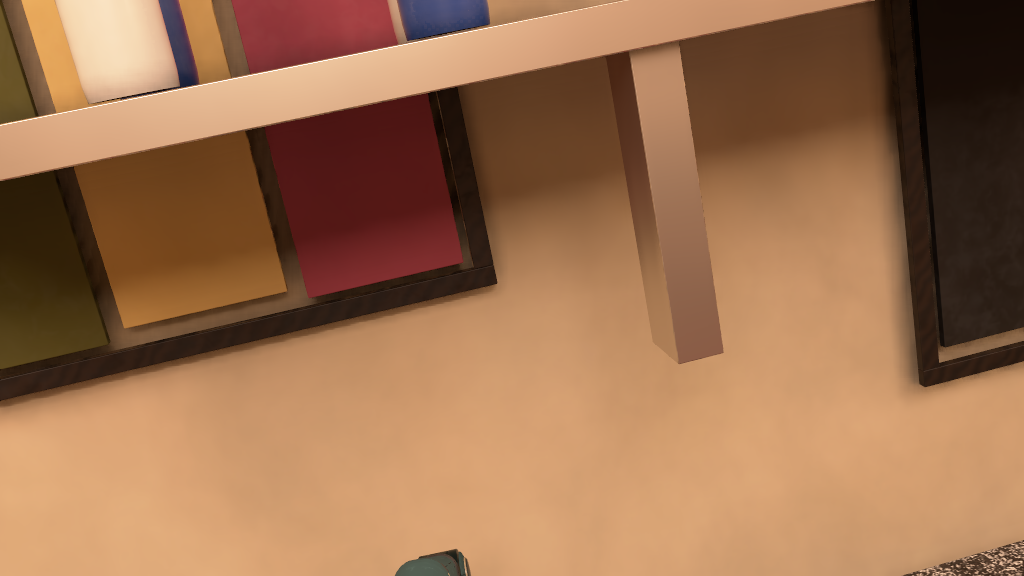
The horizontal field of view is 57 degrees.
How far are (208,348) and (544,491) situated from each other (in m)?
0.67

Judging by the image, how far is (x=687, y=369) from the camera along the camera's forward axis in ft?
5.92

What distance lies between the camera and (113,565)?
169.1 centimetres

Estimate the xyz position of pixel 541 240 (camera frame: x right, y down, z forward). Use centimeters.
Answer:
(5.3, -8.5, 169.9)

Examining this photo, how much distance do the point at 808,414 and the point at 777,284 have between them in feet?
0.91

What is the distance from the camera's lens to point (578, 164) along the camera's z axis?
1.68m

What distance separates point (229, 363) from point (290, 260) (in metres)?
0.21

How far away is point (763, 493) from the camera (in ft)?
6.22

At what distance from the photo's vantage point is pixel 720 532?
1.90 m

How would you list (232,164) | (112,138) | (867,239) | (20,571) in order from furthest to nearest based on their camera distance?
(867,239) → (20,571) → (232,164) → (112,138)

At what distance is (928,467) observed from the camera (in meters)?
1.95

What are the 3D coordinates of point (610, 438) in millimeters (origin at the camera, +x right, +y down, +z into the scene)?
(187, 286, 1809)

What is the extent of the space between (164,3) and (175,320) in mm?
555

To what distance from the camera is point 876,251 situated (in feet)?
5.98

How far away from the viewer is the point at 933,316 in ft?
5.98

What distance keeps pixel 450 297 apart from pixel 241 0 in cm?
59.8

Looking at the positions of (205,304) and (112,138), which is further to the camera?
(205,304)

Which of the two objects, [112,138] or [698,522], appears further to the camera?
[698,522]

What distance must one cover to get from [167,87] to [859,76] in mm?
1211

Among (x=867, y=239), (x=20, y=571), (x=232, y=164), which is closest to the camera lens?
(x=232, y=164)

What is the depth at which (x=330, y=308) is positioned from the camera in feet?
5.29

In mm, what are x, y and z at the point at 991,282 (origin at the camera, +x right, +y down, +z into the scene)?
(923, -11, 1832)

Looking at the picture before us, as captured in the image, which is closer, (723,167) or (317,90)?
(317,90)
